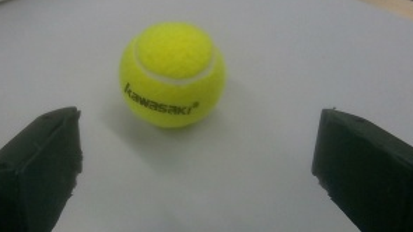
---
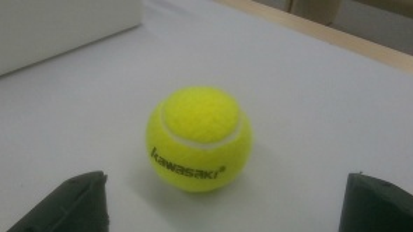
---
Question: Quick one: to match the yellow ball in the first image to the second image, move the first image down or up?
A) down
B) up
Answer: A

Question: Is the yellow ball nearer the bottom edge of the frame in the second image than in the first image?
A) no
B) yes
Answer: B

